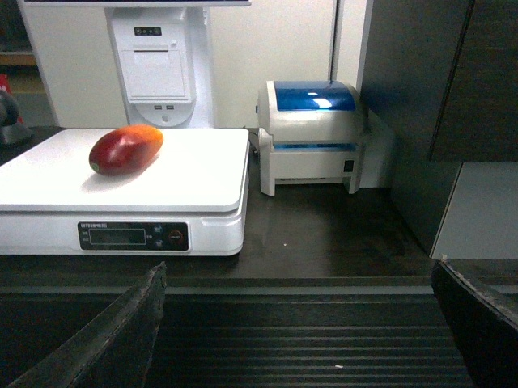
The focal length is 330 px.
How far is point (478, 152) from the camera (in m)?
0.288
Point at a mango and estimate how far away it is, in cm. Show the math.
Pixel: (125, 149)
Opposite edges: (90, 152), (160, 148)
Size in pixels = √((160 - 90)² + (152 - 148)²) = 70 px
Actual size ≈ 9.2 cm
Distance from the camera = focal length × actual size / size in pixels = 330 × 9.2 / 70 = 43.4 cm
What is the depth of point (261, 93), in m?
0.566
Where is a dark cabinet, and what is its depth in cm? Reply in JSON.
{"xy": [429, 106], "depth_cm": 29.0}
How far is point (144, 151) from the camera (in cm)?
42.7
